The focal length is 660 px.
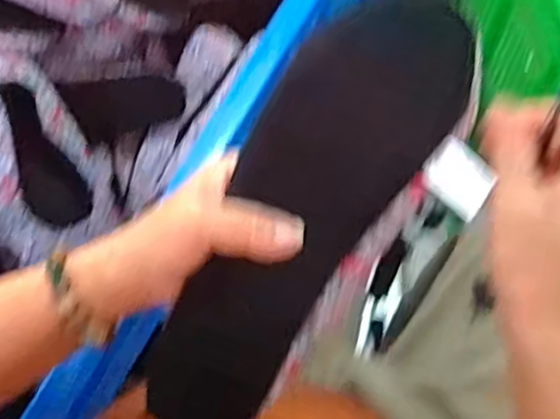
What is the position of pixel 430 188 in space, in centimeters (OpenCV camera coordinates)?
(7.5, -1.1, 32.5)

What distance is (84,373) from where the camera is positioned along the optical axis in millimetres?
441

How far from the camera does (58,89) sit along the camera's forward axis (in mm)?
721

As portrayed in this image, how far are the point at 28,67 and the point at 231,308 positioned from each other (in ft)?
1.497

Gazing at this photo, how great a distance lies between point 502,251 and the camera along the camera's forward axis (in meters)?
0.311

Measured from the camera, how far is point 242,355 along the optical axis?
364mm

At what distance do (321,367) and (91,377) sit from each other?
0.199m

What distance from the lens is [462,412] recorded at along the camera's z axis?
504 millimetres

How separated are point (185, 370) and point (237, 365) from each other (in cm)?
3.0

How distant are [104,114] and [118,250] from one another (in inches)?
17.89

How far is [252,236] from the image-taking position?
1.135 feet

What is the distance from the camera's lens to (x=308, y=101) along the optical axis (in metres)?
0.339

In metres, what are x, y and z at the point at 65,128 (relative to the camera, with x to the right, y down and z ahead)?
(-0.227, -0.088, 0.707)

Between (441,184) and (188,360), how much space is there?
0.545 ft

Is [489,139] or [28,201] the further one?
[28,201]

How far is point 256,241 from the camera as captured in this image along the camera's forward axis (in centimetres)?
34.6

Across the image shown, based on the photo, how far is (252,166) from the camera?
35.2 cm

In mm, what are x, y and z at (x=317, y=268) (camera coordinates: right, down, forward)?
(20, 29, 346)

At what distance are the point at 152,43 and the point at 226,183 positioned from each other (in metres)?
0.504
